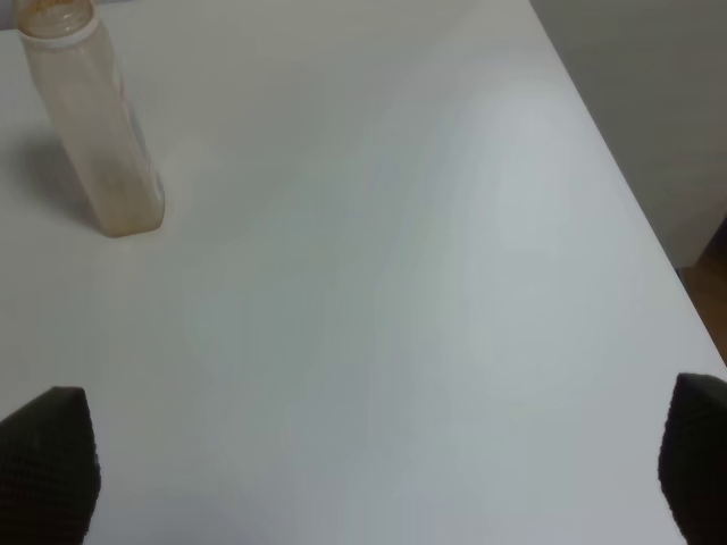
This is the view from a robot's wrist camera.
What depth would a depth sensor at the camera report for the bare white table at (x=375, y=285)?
Around 44.2 centimeters

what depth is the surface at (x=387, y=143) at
Around 52.9 centimeters

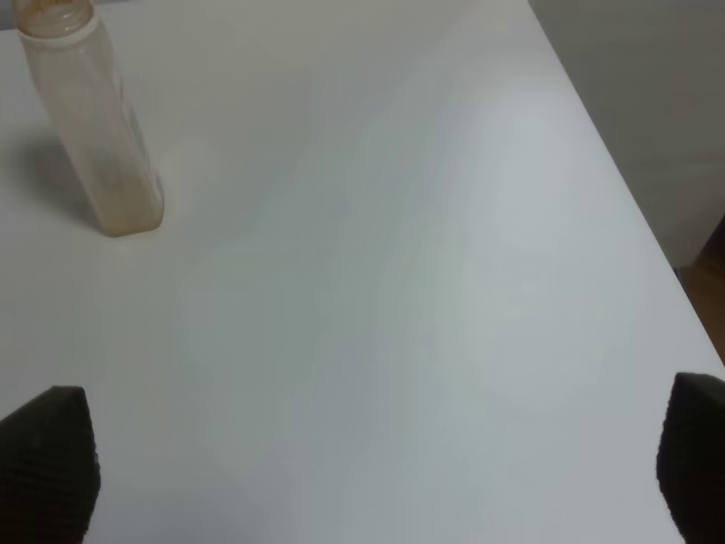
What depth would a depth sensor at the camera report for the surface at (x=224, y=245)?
Around 46.1 centimeters

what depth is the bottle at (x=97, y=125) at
Around 39.8 centimeters

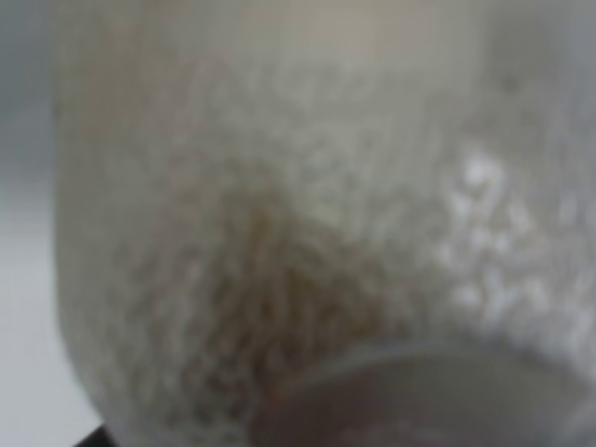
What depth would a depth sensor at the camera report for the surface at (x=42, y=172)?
Around 17.8 centimeters

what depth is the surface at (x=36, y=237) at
Around 17.7 centimeters

